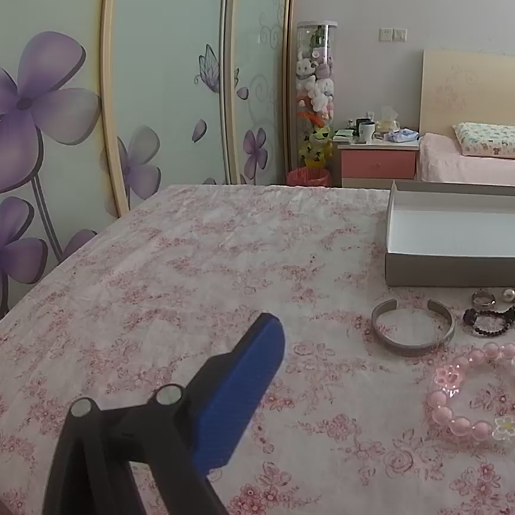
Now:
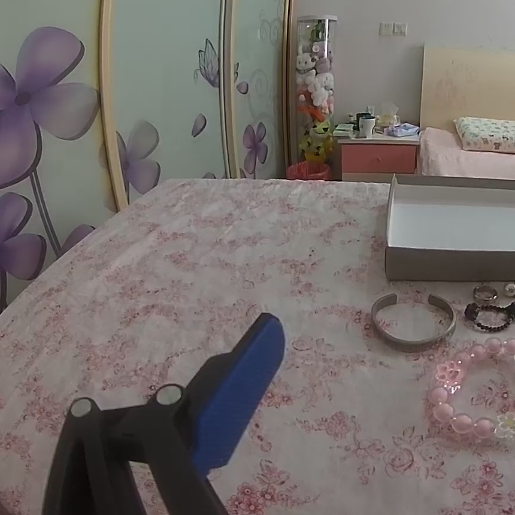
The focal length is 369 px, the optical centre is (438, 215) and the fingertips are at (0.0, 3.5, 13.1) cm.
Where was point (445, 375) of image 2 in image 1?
[444, 379]
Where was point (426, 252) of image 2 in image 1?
[425, 258]
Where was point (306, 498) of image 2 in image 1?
[308, 499]
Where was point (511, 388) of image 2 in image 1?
[509, 392]
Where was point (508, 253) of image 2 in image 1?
[507, 258]
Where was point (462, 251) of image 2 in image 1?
[461, 257]
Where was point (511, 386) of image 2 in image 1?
[508, 390]
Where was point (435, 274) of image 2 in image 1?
[434, 280]
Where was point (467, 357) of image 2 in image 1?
[466, 361]
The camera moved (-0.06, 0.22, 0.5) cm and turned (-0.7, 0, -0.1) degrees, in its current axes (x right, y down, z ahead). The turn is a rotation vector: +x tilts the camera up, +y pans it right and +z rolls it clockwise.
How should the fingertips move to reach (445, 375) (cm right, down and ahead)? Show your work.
Match in image 1: (444, 379)
Lens distortion: too large to triangulate
Depth by eye ≈ 22.7 cm
Right of the camera ≈ 0.5 cm
Down from the camera ≈ 10.6 cm
From the fingertips = (right, down, depth) − fingertips = (0.5, 10.6, 22.7) − (0.0, 3.5, 13.1) = (0.5, 7.1, 9.6) cm
Between the fingers? no
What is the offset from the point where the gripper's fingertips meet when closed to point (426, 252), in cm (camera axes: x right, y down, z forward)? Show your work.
Match in image 1: (425, 258)
Lens distortion: small
Without the rotation = (425, 258) rotated by (0.7, 0, 0.1) degrees = (425, 253)
Shift in x = 425 − 426 = -1 px, too small to triangulate
Depth by eye ≈ 32.2 cm
Right of the camera = (x − centre x) × depth / focal length = (426 − 438) × 32.2 / 369 = -1.0 cm
Down from the camera = (y − centre y) × depth / focal length = (252 − 215) × 32.2 / 369 = 3.2 cm
From the fingertips = (right, down, depth) − fingertips = (-1.0, 3.2, 32.2) − (0.0, 3.5, 13.1) = (-1.0, -0.3, 19.1) cm
Between the fingers? no
